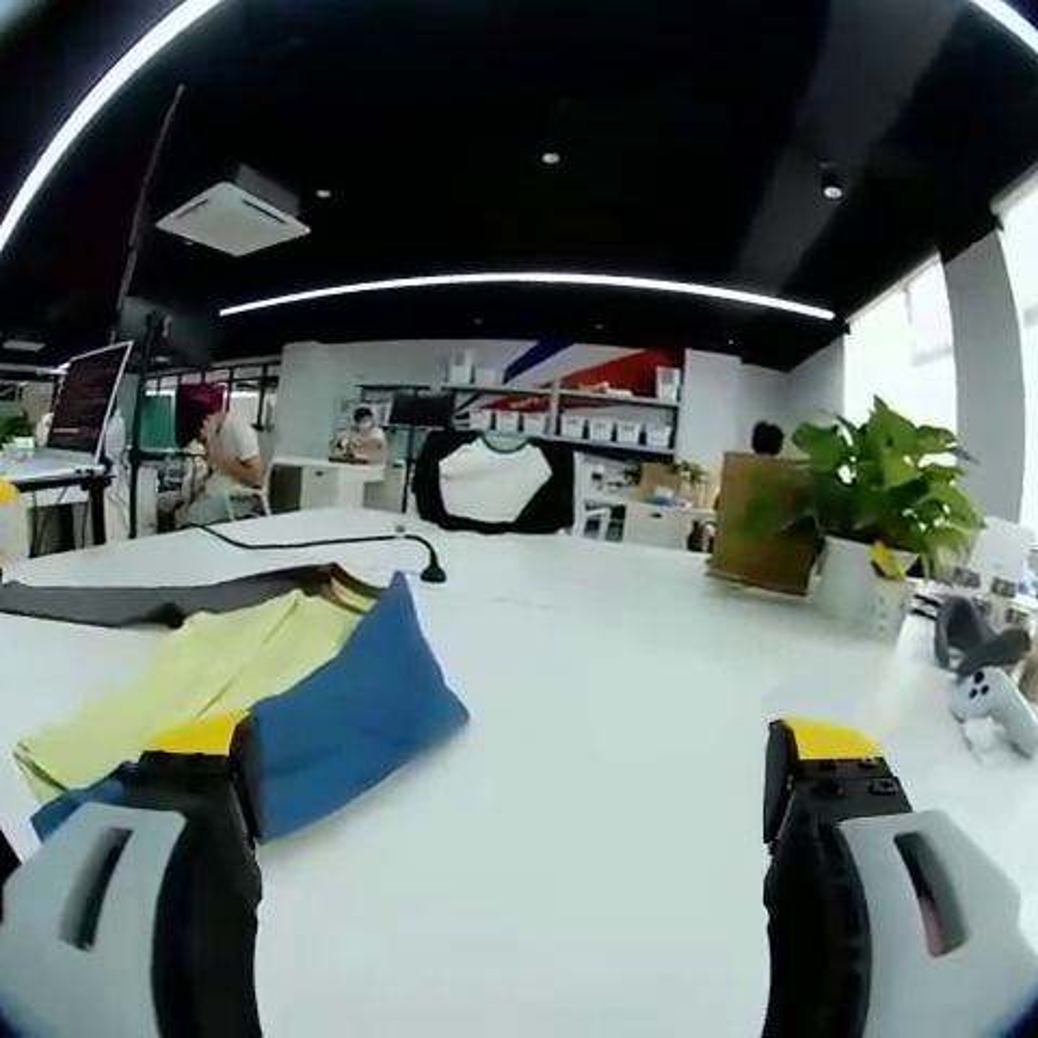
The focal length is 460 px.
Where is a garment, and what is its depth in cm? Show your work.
Location: (483, 487)
Edge pixels: (414, 476), (573, 492)
Size in the image = √((573 - 414)² + (492 - 476)²) = 160 px
Real size ≈ 46.3 cm
Depth = focal length × real size / size in the image = 460 × 46.3 / 160 = 133.1 cm
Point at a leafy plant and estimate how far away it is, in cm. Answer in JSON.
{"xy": [881, 476], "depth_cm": 50.2}
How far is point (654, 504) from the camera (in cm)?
296.0
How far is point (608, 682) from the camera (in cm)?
38.0
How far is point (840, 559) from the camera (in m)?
0.582
